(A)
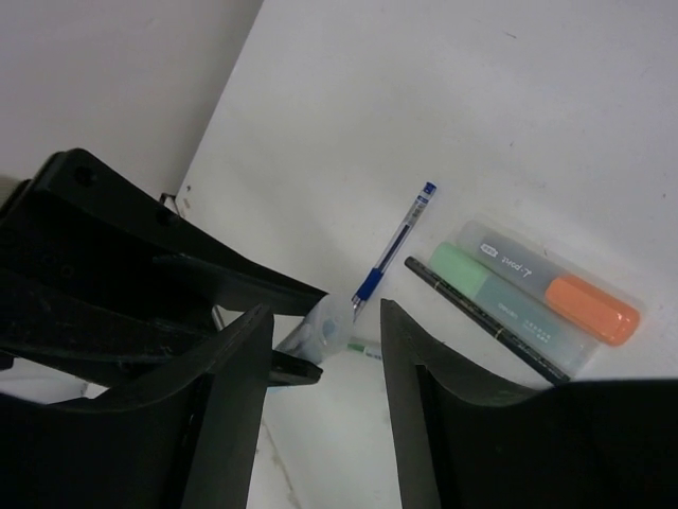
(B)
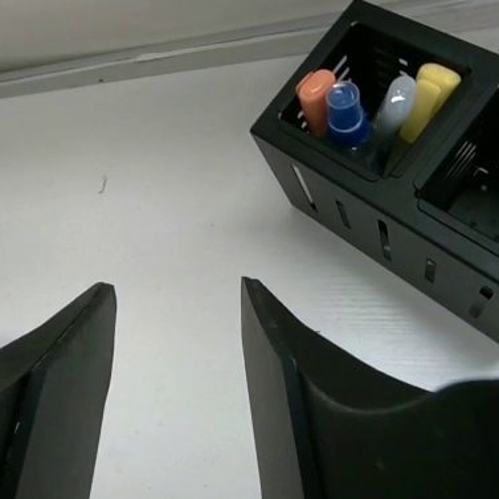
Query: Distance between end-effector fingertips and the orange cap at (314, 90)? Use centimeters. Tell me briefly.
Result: 18.6 centimetres, roughly.
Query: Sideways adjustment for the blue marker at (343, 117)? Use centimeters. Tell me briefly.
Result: Roughly 8.5 centimetres to the right.
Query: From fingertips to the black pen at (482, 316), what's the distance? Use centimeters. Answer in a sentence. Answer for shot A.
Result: The fingertips are 16.5 centimetres from the black pen at (482, 316).
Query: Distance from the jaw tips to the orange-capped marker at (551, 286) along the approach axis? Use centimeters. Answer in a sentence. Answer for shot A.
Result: It's 6.0 centimetres.
